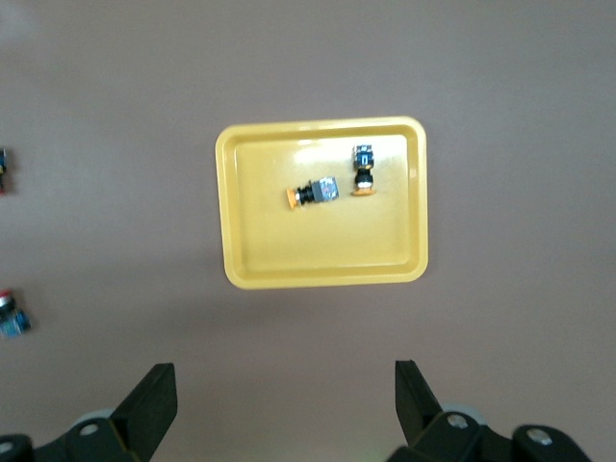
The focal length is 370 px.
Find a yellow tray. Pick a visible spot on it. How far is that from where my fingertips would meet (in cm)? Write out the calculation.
Where the fingertips would meet: at (285, 368), depth ~ 16.4 cm
Yellow tray: at (345, 241), depth ~ 63.0 cm
Forward = object depth - fingertip depth = 63.0 - 16.4 = 46.6 cm
Right of the fingertips ~ 6.9 cm
Down from the fingertips ~ -4.5 cm
Distance = sqrt(forward**2 + right**2 + down**2) = sqrt(46.6**2 + 6.9**2 + (-4.5)**2) = 47.3 cm
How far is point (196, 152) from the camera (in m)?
0.619
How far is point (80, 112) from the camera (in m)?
0.617
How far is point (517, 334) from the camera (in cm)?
63.8
